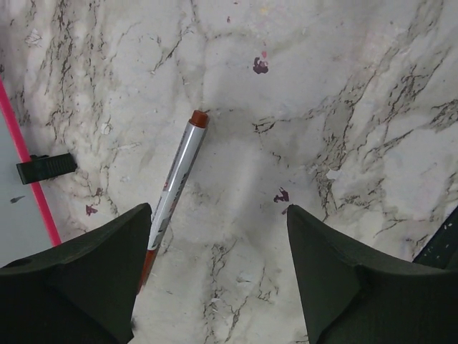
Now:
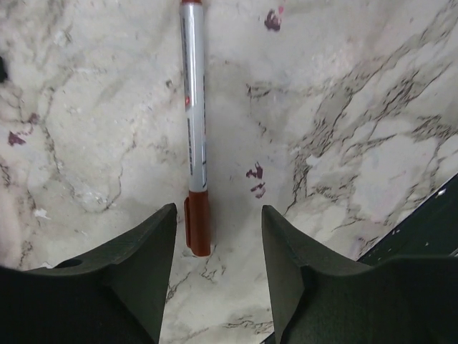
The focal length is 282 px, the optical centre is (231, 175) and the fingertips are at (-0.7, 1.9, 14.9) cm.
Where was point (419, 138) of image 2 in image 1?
[441, 127]
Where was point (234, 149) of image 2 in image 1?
[257, 180]
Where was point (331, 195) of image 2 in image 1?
[362, 202]
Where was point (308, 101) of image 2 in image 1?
[312, 122]
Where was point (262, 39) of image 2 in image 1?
[255, 83]
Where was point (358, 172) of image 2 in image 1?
[384, 175]
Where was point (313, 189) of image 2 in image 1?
[342, 200]
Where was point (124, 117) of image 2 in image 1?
[161, 175]
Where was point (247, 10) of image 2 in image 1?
[236, 63]
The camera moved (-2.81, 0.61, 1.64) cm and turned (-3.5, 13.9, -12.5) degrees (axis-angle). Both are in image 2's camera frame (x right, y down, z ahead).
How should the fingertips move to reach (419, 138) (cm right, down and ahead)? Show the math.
In image 1: (441, 127)
Lens distortion: small
Corrected for the turn = (441, 127) rotated by (3.5, -13.9, 12.5) degrees = (357, 151)
Shift in x = 357 − 419 = -62 px
Pixels from centre = 357 − 231 = 126 px
Depth = (focal length × move right − pixels from centre × move ahead) ÷ shift = (282 × (-2.81) − 126 × 1.64) ÷ (-62) = (-792.42 − 206.64) ÷ (-62) = -999.06 ÷ (-62) = 16.1 cm
Right of the camera ≈ 10.9 cm
Down from the camera ≈ -2.1 cm
Offset = (right, down, depth) − fingertips = (10.9, -2.1, 16.1) − (-0.7, 1.9, 14.9) = (11.6, -4.0, 1.2) cm
Between the fingers? no
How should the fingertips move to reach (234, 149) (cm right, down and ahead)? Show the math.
In image 1: (257, 180)
Lens distortion: small
Corrected for the turn = (257, 180) rotated by (3.5, -13.9, 12.5) degrees = (189, 161)
Shift in x = 189 − 234 = -45 px
Pixels from centre = 189 − 231 = -42 px
Depth = (focal length × move right − pixels from centre × move ahead) ÷ shift = (282 × (-2.81) − (-42) × 1.64) ÷ (-45) = (-792.42 − (-68.88)) ÷ (-45) = -723.54 ÷ (-45) = 16.1 cm
Right of the camera = (x − centre x) × depth ÷ focal length = (234 − 231) × 16.1 ÷ 282 = 0.2 cm
Down from the camera = (y − centre y) × depth ÷ focal length = (149 − 175) × 16.1 ÷ 282 = -1.5 cm
Offset = (right, down, depth) − fingertips = (0.2, -1.5, 16.1) − (-0.7, 1.9, 14.9) = (0.9, -3.4, 1.2) cm
Between the fingers? no
